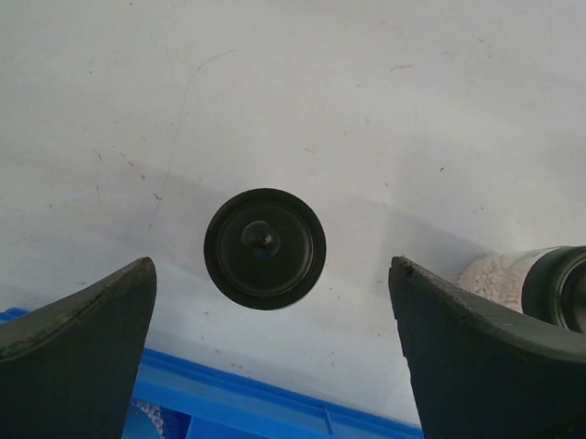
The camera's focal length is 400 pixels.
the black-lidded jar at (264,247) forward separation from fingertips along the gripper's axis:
15 millimeters.
